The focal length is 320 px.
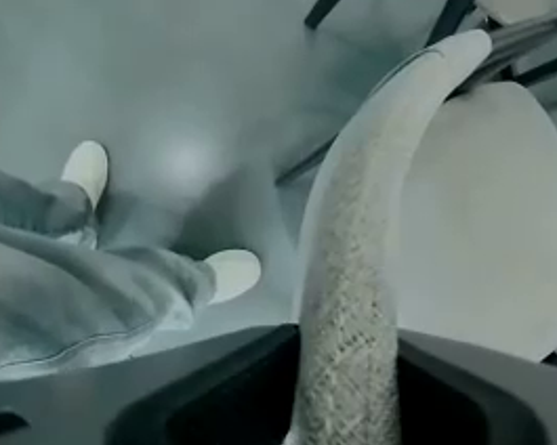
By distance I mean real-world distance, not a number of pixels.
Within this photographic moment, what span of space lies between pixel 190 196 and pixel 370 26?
0.678 metres

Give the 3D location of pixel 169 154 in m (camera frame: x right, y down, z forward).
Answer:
(-0.273, -0.162, 0.766)

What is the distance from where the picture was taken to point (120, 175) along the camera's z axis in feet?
2.508

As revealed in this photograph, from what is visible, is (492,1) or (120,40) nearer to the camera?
(492,1)

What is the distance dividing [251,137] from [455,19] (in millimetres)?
529

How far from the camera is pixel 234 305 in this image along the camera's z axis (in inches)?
32.07

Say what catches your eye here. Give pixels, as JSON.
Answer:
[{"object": "seat", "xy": [501, 202]}]

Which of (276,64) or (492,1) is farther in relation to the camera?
(276,64)

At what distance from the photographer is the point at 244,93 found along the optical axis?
2.493 feet

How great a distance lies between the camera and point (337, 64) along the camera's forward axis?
76.5cm

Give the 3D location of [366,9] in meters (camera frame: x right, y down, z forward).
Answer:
(0.236, -0.608, 0.752)

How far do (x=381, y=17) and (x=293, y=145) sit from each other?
468mm

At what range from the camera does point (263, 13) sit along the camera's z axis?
29.09 inches

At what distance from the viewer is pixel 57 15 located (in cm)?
70.6

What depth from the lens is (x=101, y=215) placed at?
30.41 inches

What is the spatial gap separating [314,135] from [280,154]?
100mm

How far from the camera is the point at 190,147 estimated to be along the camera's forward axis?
2.515ft

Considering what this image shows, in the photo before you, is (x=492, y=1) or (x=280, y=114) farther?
(x=280, y=114)
